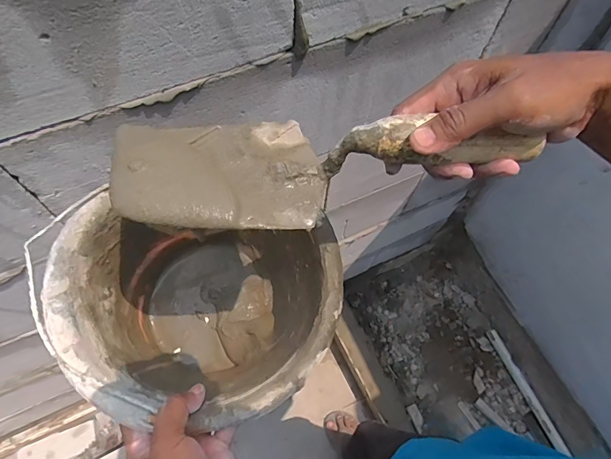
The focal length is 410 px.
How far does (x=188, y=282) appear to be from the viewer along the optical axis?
50.9cm

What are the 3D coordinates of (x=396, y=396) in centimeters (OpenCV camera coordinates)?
(27.6, 50.5, 123.0)

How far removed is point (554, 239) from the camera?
3.229 feet

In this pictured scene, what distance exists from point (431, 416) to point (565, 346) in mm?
441

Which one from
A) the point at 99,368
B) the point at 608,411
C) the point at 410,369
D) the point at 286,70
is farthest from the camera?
the point at 410,369

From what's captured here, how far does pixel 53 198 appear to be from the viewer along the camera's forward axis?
0.44 metres

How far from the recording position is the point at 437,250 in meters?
1.41

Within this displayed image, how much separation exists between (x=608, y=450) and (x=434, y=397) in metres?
0.46

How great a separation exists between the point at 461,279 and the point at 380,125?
123.9cm

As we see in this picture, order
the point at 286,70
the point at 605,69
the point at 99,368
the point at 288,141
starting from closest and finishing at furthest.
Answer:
the point at 605,69 < the point at 288,141 < the point at 99,368 < the point at 286,70

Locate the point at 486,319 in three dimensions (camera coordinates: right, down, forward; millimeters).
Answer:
(592, 293, 1328)

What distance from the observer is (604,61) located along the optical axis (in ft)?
0.78

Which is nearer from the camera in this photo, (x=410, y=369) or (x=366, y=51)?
(x=366, y=51)

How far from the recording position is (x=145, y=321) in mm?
478

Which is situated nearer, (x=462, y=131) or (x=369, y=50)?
(x=462, y=131)

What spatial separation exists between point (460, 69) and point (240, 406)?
0.30 metres

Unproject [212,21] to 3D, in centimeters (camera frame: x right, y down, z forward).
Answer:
(-8.1, -18.0, 35.3)

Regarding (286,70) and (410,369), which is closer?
(286,70)

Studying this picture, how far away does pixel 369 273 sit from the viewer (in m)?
1.42

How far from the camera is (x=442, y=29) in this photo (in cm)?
48.7

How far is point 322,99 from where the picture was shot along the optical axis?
49.4cm

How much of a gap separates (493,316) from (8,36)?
1375 millimetres
